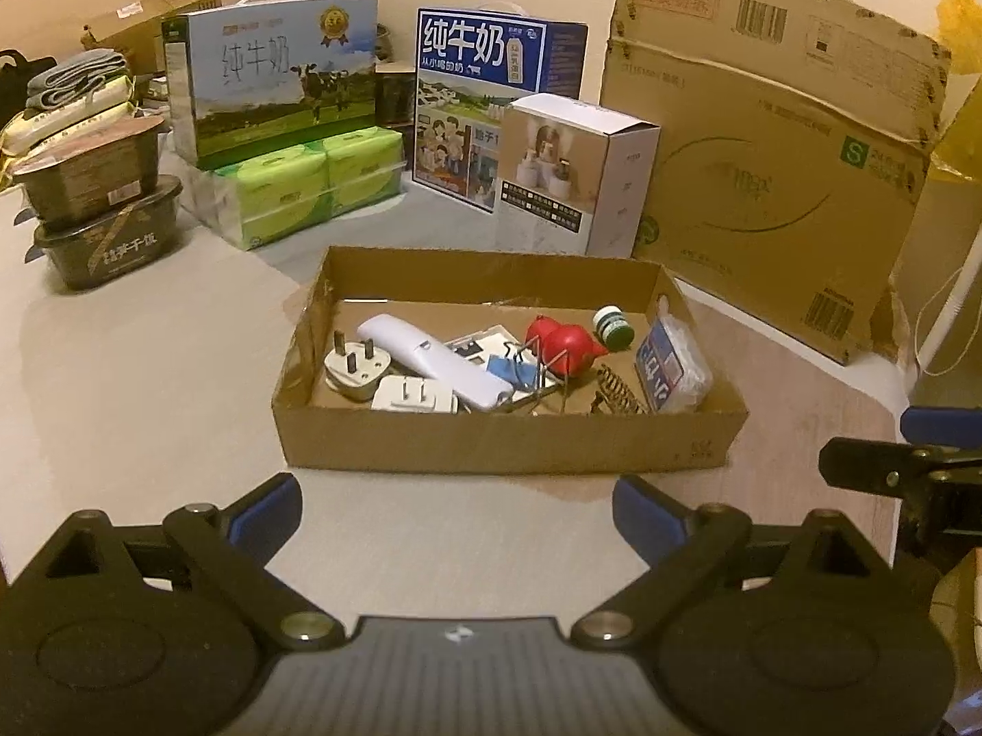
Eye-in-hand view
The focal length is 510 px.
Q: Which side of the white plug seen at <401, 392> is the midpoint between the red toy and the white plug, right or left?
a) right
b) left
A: a
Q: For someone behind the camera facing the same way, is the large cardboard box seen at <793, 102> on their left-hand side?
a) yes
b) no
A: b
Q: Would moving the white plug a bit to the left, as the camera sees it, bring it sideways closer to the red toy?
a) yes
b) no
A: b
